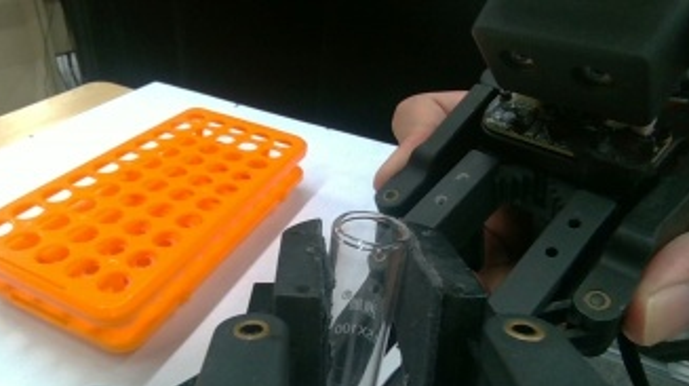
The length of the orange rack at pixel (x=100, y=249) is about 23.7 centimetres.
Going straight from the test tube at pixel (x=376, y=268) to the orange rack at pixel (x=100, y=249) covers 22.6 centimetres.
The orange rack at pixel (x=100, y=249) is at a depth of 26.8 centimetres.
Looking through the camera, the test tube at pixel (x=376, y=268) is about 8.8 centimetres away.
